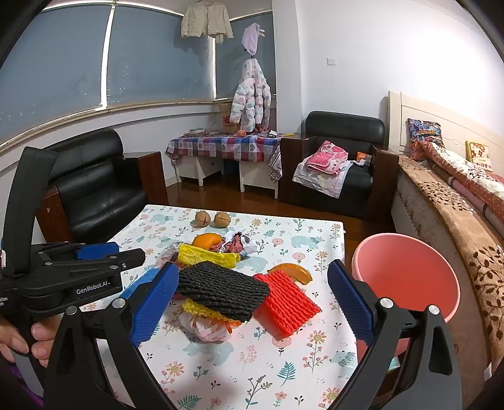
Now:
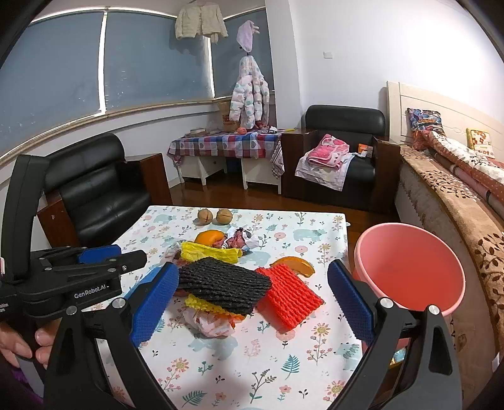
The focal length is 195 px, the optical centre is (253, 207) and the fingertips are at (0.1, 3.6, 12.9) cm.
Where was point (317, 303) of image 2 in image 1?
[314, 311]
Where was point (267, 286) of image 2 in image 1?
[265, 293]
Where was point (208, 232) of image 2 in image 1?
[206, 235]
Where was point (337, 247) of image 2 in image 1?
[335, 255]
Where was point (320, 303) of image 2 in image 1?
[317, 311]
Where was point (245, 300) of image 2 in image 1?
[244, 307]
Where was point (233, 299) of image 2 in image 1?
[232, 305]
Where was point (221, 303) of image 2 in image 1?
[219, 308]
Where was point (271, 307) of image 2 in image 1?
[267, 314]
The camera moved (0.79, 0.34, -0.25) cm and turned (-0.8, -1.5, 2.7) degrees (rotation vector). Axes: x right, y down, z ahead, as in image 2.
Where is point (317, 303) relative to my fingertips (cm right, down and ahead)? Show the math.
In image 1: (314, 311)
Lens distortion: too large to triangulate
Depth ≈ 21.8 cm
Right of the camera ≈ 8.2 cm
Down from the camera ≈ 12.2 cm
From the fingertips = (right, down, depth) − fingertips = (8.2, 12.2, 21.8) − (0.1, 3.6, 12.9) = (8.1, 8.6, 8.9) cm
Is that point where the fingertips would close? no
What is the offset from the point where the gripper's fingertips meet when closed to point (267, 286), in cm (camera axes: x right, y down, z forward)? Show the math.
In image 1: (265, 293)
Lens distortion: small
With the camera's turn undone = (265, 293) rotated by (0.8, 1.5, -2.7) degrees = (274, 289)
Disparity in x = 274 − 267 = 7 px, too small to triangulate
Depth ≈ 20.4 cm
Right of the camera ≈ 1.6 cm
Down from the camera ≈ 8.8 cm
From the fingertips = (right, down, depth) − fingertips = (1.6, 8.8, 20.4) − (0.1, 3.6, 12.9) = (1.5, 5.2, 7.5) cm
Is that point where the fingertips would close? no
